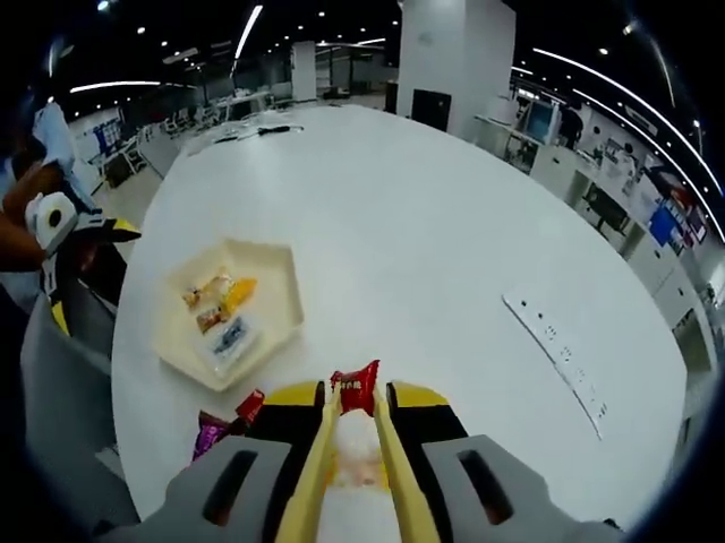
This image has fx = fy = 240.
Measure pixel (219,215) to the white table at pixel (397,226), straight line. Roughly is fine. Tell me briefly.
Straight line: 36cm.

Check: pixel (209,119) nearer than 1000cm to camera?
Yes

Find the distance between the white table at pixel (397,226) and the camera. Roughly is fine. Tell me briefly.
Around 40cm.

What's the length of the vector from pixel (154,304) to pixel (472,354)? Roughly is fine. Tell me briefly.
46cm

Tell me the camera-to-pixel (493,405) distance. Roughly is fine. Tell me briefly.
I'd say 20cm.

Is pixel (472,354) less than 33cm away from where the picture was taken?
Yes

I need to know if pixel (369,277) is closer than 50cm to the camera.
Yes

